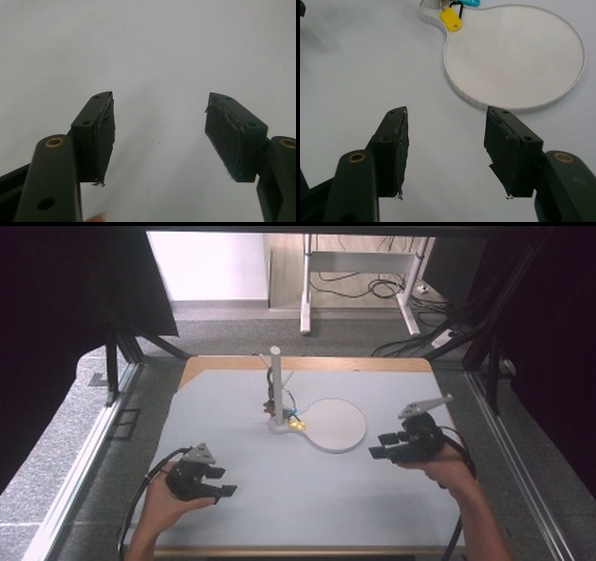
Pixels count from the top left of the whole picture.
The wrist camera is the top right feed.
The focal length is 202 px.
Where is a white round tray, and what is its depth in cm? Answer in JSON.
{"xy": [511, 55], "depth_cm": 25.5}
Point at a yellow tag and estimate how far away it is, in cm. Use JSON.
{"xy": [451, 19], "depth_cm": 29.8}
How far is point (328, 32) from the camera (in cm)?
36.4
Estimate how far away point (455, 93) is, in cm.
26.1
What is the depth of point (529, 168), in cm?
7.2
